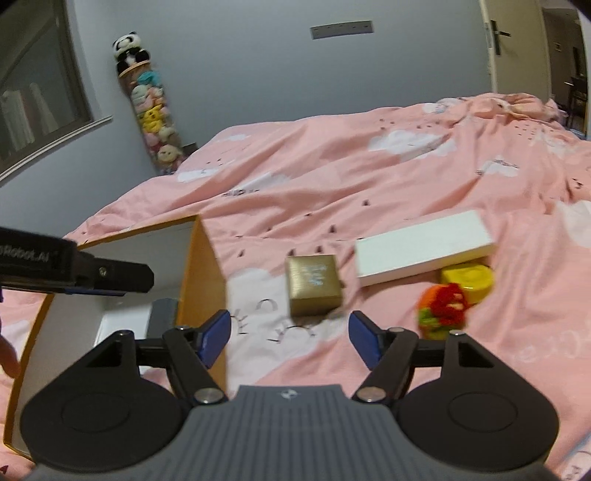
If you measured straight from the gold box at [313, 285] to the long white box at [421, 252] with a ruler, what would you get? Measure in metres.
=> About 0.12 meters.
Need depth of the gold box at [313, 285] from the camera. Measure in metres.
=> About 0.30 meters.
Compare the depth of the surface at [446, 95] and the long white box at [421, 252]. Which is farther?
=> The surface at [446, 95].
Give me the range from the camera to the surface at [248, 43]. Measure in metres.
=> About 1.51 meters.
What distance is the surface at [221, 87] from the camera at? Measure in metres.
=> About 1.71 meters.
The surface at [445, 224]: less than 0.11 meters from camera? True or false?
=> False.
The surface at [298, 264] or the surface at [107, 171]: which one is nearer the camera?
=> The surface at [298, 264].
